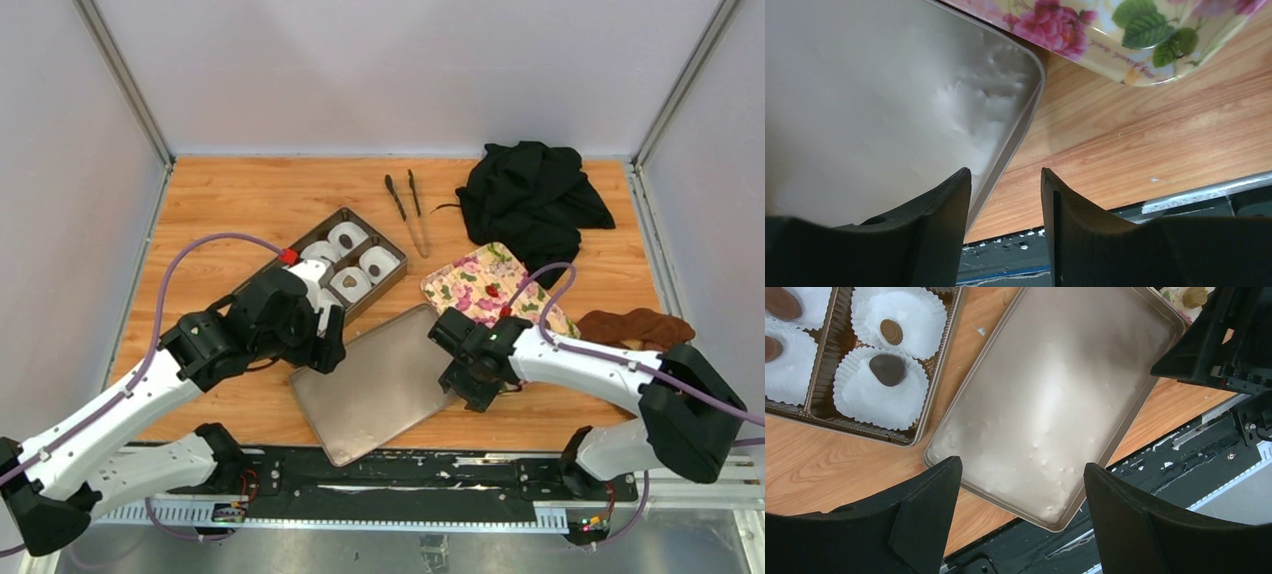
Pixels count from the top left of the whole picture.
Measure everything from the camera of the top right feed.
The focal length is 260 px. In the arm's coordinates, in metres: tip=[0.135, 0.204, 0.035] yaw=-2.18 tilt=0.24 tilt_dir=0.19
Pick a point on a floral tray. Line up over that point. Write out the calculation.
Floral tray: at (1123, 36)
Spot straight below the gripper: (1012, 152)
Offset right in the image ≈ 0.049 m
Offset up in the image ≈ 0.075 m
Image right, in the arm's axes = (cos(yaw), sin(yaw)) = (cos(-2.18), sin(-2.18)) = (-0.572, -0.820)
Image up, in the arm's axes = (-sin(yaw), cos(yaw)) = (0.820, -0.572)
Move = offset right × image right + offset up × image up = 0.049 × (-0.572, -0.820) + 0.075 × (0.820, -0.572) = (0.033, -0.083) m
New position = tip + move = (0.135, 0.204) + (0.033, -0.083) = (0.168, 0.121) m
Length of the move = √(0.033² + (-0.083)²) = 0.089 m
Already lined up (within 0.02 m)? 0.089 ≥ 0.02, so no
